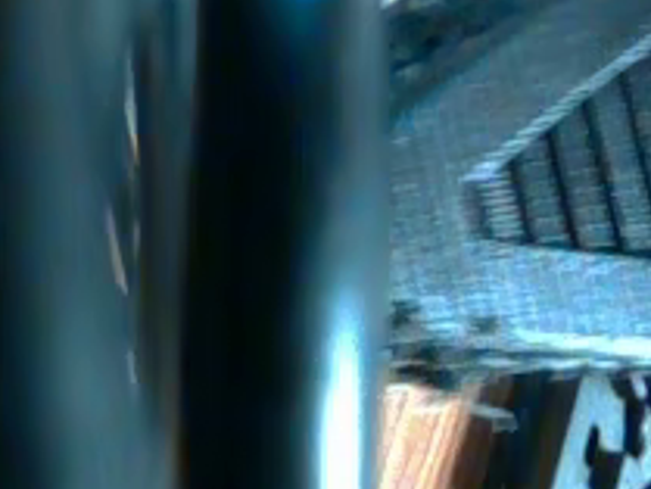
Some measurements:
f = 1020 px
Q1. Taking depth into account, what's the distance between the spot at (403, 235) and the spot at (42, 263)? Tell me briefly.
A1. My estimate is 0.04 m.

Q2. What's the distance to the spot at (403, 235) from the camera position? Tell me briefly.
A2. 0.09 m.

Q3. depth from camera for the spot at (493, 303)
Tell me briefly.
A3. 0.10 m, roughly.

Q4. Let me know the depth of the spot at (42, 263). Tell me briefly.
A4. The spot at (42, 263) sits about 0.06 m away.

Q5. Tell me the distance from the viewpoint to the spot at (552, 185). Tell me briefly.
A5. Maybe 0.10 m.

Q6. How far are the spot at (241, 474) and the spot at (552, 185) from each other? Tell me briefly.
A6. roughly 0.05 m

Q7. I want to know how far the spot at (191, 390) is from the camera. Tell me briefly.
A7. Around 0.08 m.

